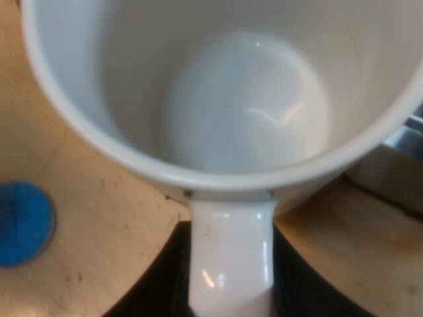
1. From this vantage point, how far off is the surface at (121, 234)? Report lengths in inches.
9.7
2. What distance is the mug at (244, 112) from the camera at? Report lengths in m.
0.154
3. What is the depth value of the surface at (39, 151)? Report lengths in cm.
27.5
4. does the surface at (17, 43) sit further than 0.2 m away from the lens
Yes.
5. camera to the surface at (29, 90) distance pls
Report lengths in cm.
29.4
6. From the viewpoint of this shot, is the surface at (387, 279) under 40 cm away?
Yes.
